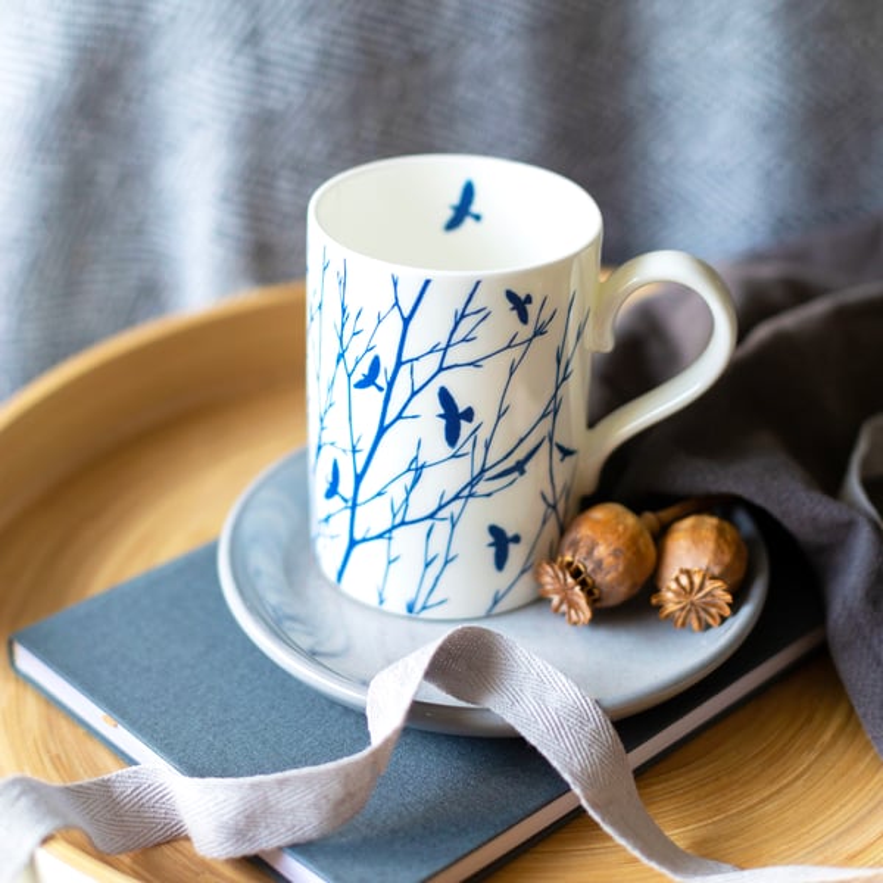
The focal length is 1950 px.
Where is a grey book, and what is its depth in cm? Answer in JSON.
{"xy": [274, 720], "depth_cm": 50.1}
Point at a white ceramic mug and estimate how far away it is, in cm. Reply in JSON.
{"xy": [467, 376], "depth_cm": 49.3}
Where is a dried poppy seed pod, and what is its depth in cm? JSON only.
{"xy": [605, 557], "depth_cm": 51.8}
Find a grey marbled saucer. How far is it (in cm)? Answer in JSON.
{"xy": [381, 639], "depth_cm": 52.2}
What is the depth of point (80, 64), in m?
0.653
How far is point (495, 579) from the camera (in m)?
0.527
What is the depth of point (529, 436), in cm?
51.0
